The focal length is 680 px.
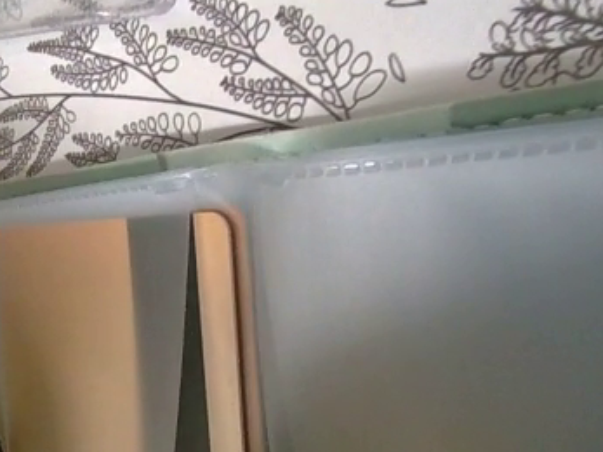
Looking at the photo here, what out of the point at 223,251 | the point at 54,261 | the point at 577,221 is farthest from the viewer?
the point at 54,261

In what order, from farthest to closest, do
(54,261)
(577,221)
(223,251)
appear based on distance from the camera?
(54,261) → (223,251) → (577,221)

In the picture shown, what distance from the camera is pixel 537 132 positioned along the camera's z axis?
76mm

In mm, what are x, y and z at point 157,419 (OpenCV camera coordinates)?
(-22, 30, 102)

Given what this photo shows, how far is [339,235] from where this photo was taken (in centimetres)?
8.7

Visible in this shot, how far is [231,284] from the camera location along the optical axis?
0.310 ft

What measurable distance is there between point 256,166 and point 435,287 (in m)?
0.03

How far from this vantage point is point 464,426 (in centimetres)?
7.9

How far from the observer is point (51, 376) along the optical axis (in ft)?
0.39

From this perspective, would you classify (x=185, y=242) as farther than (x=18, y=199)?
No

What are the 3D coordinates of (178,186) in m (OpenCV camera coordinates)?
(-0.018, -0.006, 0.100)

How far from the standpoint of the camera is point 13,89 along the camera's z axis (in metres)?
0.13

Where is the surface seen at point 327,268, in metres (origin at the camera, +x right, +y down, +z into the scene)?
(0.003, 0.006, 0.088)

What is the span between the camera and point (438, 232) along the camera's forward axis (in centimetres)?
8.0

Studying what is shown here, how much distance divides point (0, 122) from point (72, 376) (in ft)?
0.17

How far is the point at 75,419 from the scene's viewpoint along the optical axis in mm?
114

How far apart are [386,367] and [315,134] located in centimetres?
3.3

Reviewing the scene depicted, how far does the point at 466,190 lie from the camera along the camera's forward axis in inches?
3.10

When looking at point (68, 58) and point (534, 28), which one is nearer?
point (534, 28)

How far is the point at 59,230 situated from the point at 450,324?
0.07 meters

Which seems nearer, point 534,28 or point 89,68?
point 534,28
